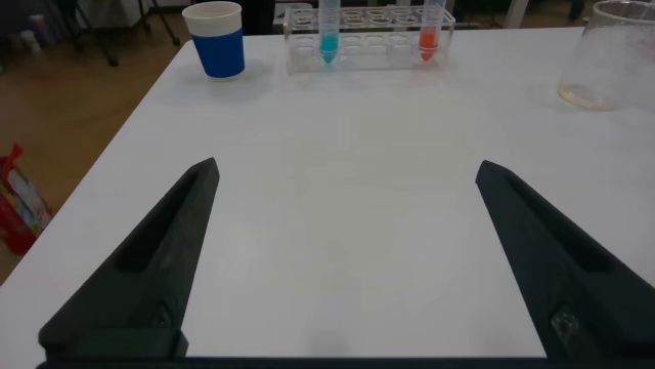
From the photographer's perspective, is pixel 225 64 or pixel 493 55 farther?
pixel 493 55

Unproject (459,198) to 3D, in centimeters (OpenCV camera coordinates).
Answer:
(12.8, 1.4, 30.9)

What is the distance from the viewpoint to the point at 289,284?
0.816 feet

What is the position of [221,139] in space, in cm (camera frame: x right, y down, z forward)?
(-11.6, -5.0, 38.2)

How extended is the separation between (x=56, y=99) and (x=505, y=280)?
2464mm

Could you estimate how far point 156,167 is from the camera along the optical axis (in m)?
0.35

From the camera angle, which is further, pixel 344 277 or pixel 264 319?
pixel 344 277

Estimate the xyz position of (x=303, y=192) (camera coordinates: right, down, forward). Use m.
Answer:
(-0.018, 0.008, 0.318)

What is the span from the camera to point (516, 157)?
1.147 ft

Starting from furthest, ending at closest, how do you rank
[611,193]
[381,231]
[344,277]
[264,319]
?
[611,193], [381,231], [344,277], [264,319]

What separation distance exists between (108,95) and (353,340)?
224.7 centimetres

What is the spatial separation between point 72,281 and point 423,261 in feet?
0.90

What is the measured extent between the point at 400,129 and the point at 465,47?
28.3 cm

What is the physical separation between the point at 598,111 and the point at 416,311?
1.238 ft

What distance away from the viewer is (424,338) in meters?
0.22

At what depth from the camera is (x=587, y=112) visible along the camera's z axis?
40.9 cm

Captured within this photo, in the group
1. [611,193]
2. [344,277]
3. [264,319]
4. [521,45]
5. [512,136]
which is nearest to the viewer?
[264,319]

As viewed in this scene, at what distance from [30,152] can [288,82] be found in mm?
1742

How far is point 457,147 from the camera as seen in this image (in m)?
0.36

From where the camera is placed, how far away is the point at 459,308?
0.23 m

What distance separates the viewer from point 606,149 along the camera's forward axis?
1.171ft

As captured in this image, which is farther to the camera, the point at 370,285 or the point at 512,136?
the point at 512,136

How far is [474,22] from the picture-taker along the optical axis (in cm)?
277.6
